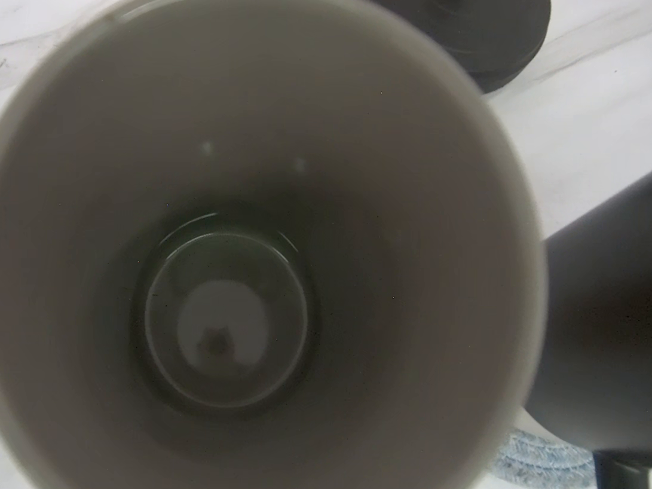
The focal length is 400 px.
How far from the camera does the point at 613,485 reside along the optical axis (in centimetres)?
15.5

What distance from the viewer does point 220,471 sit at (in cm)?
8.5

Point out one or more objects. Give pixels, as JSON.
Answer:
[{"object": "grey cup", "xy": [252, 272]}]

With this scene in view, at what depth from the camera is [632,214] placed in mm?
125

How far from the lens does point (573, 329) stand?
0.136 metres

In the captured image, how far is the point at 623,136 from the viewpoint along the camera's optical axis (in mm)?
275

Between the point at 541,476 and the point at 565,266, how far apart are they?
10.5 cm

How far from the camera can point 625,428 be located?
0.437 feet

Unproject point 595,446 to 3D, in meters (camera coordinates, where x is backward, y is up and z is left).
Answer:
(-0.156, -0.063, -0.085)

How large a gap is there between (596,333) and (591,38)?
23.0cm

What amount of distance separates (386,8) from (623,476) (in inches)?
8.73

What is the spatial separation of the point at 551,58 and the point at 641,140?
6.4 centimetres

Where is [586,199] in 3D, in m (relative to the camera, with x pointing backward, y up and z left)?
(-0.256, 0.020, -0.130)

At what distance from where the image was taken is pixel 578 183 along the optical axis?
0.846 feet

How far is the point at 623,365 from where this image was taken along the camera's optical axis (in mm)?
122
